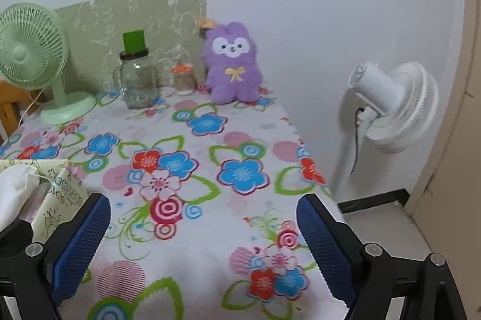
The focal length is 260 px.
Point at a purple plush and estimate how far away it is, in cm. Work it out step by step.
Position in the image: (229, 49)
Opposite edges: (207, 67), (255, 60)
Size in the image = sqrt((255 - 207)**2 + (67 - 60)**2) = 49 px
Real size ~ 12.0 cm
Depth = focal length * real size / size in the image = 260 * 12.0 / 49 = 63.7 cm
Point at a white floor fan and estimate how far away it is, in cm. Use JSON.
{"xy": [403, 98], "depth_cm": 53.6}
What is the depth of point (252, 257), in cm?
26.3
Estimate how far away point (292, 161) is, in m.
0.406
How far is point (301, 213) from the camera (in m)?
0.107
